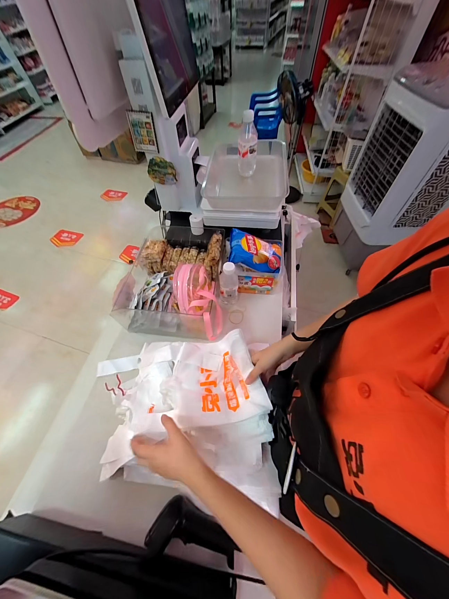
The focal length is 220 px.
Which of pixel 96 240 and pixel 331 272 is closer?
pixel 331 272

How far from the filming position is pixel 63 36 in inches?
16.88

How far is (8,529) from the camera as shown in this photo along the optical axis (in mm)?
366

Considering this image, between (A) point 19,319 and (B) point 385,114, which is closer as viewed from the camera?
(B) point 385,114

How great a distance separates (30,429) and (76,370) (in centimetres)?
33.3

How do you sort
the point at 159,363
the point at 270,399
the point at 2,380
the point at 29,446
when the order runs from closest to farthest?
the point at 270,399
the point at 159,363
the point at 29,446
the point at 2,380

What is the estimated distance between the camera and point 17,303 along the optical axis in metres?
1.595

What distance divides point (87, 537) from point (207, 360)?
15.11 inches

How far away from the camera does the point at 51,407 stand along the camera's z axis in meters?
1.232

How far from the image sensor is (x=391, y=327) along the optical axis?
0.203 m

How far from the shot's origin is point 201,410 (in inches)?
18.40

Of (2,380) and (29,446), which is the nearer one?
(29,446)

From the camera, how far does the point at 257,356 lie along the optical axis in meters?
0.502

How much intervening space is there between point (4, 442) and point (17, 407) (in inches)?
6.54

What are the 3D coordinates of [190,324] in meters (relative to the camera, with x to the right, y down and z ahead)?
(-0.101, 0.073, 0.648)

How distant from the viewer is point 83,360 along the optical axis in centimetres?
136.1

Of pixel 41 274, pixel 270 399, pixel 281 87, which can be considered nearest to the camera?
pixel 270 399

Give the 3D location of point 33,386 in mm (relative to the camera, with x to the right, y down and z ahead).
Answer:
(-1109, 502, 1271)

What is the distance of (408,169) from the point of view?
104.5 cm

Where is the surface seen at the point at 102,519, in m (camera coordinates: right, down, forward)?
(-0.238, 0.428, 0.427)

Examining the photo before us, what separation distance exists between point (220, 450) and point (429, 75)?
1.647m

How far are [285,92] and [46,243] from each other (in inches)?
88.93

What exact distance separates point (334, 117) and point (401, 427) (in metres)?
2.114
